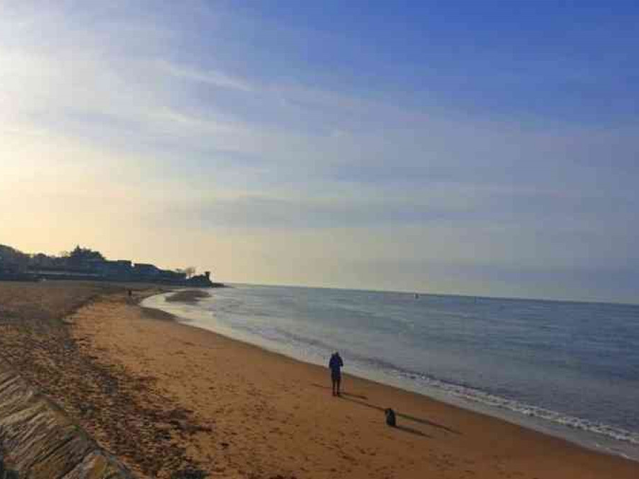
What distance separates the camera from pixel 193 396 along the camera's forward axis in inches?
712

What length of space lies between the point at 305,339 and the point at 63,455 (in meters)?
40.0

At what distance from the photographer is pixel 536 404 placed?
24.3 meters

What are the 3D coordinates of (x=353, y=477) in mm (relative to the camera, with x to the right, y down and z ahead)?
(661, 4623, 12076)

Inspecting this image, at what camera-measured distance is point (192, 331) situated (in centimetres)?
4146

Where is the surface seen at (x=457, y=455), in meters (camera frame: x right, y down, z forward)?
(3.33, 5.22, 15.06)

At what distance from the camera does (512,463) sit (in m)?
15.0

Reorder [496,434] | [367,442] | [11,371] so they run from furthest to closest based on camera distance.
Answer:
[496,434] → [367,442] → [11,371]

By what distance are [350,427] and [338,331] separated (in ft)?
118

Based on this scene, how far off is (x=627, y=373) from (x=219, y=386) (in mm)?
26420

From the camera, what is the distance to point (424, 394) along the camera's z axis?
23768mm

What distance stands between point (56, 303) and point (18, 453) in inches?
1943

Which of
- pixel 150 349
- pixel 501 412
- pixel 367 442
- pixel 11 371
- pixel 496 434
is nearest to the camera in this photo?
pixel 11 371

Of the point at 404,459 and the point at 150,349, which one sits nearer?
the point at 404,459

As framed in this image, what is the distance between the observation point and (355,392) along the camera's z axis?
74.7 ft

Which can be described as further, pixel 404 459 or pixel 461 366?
pixel 461 366

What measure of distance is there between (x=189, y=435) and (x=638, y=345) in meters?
55.0

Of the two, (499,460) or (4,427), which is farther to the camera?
(499,460)

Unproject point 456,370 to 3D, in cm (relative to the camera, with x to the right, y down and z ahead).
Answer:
(715, 683, 3250)

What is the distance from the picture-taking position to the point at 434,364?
34.2m

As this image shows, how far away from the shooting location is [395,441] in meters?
15.6

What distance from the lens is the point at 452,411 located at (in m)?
20.9

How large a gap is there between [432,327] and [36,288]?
143ft
